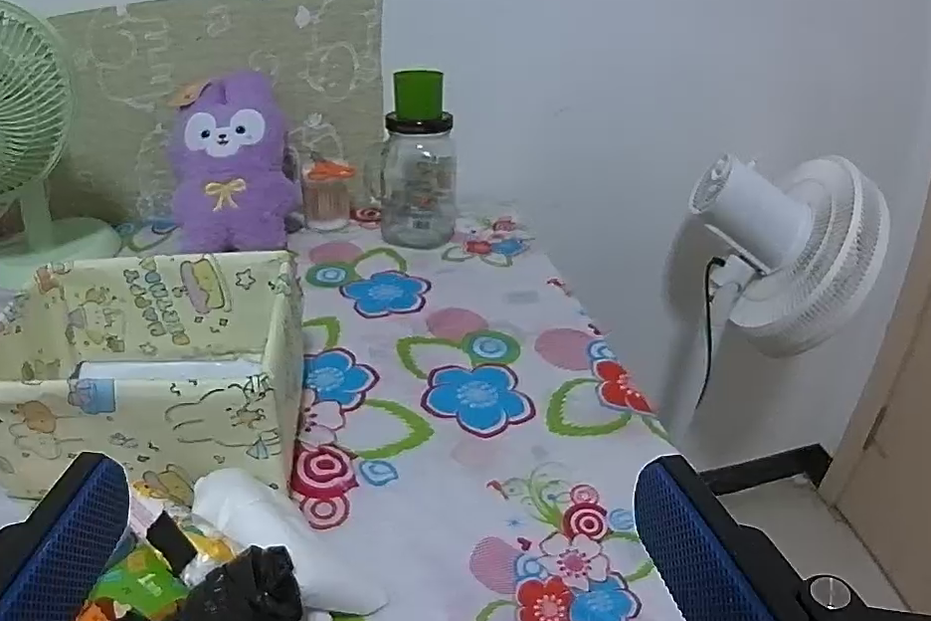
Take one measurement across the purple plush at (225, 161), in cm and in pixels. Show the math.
Actual size ≈ 12.7 cm
Edge pixels: (172, 164), (283, 158)
Size in the image = √((283 − 172)² + (164 − 158)²) = 111 px
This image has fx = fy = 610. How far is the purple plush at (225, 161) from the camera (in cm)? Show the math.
Distance = focal length × actual size ÷ size in the image = 610 × 12.7 ÷ 111 = 69.8 cm
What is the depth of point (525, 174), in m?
0.808
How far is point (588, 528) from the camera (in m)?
0.322
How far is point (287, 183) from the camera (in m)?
0.680
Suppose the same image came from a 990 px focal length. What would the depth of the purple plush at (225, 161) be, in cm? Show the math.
Distance = focal length × actual size ÷ size in the image = 990 × 12.7 ÷ 111 = 113.3 cm
